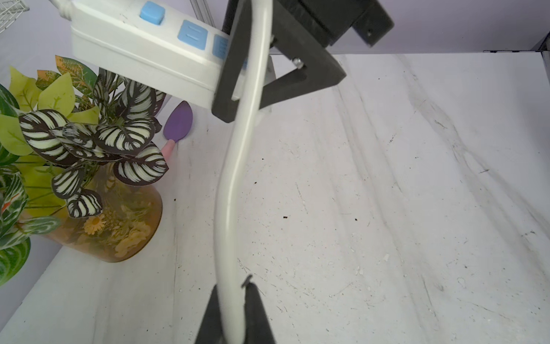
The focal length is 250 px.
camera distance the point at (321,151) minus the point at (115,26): 33.2 centimetres
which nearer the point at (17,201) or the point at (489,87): the point at (17,201)
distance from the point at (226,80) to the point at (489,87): 50.0 centimetres
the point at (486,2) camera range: 49.1 centimetres
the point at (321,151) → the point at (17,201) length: 40.3 centimetres
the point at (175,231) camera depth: 41.2 centimetres
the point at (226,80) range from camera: 14.1 centimetres
